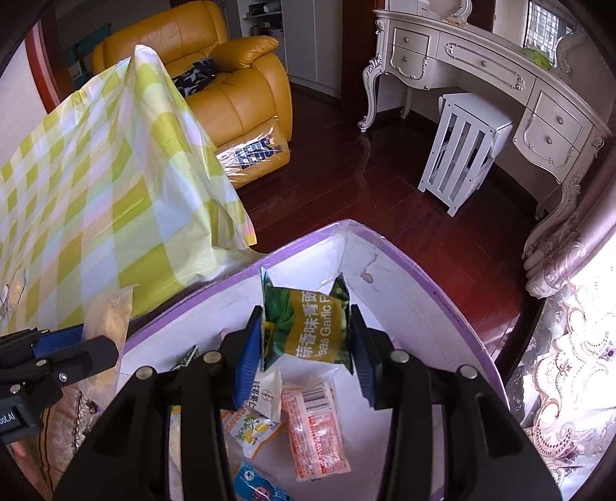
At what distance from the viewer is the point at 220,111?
2.435 ft

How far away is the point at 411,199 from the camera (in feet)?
3.297

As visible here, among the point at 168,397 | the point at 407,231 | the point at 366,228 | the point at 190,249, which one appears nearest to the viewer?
the point at 168,397

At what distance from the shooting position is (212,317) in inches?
8.38

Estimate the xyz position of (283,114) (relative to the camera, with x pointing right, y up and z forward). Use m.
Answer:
(-0.107, 0.619, 0.925)

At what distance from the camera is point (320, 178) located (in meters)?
1.084

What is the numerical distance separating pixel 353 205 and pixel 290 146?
0.550m

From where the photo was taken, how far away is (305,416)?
0.589 ft

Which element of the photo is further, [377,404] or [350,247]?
[350,247]

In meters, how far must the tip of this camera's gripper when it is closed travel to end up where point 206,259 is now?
0.098

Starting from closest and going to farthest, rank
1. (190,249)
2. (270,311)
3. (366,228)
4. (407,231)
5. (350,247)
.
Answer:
(270,311)
(190,249)
(366,228)
(350,247)
(407,231)

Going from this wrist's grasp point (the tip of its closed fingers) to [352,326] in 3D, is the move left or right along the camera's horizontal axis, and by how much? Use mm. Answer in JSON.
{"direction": "right", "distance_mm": 19}

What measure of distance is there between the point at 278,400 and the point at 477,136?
94.9 centimetres

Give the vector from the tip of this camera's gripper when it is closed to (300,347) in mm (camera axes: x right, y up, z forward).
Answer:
(-4, -6, -27)

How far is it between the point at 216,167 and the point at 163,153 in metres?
0.245

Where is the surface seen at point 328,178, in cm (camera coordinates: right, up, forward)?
(10.3, 35.6, 108.3)

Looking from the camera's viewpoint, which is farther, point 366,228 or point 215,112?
point 215,112

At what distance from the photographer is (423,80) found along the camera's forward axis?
77.8 cm

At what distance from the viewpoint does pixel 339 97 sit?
1571 mm

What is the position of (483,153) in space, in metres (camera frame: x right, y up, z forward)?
(0.646, 0.367, 0.633)

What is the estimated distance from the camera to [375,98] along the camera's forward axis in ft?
3.641

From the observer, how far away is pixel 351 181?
106.9cm

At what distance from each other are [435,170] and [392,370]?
106.6 cm

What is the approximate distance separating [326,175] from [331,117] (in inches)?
26.10

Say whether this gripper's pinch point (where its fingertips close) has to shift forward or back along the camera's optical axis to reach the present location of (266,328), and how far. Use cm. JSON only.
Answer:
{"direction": "back", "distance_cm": 1.9}

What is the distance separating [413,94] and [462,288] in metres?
1.334

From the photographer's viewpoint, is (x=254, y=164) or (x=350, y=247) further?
(x=254, y=164)
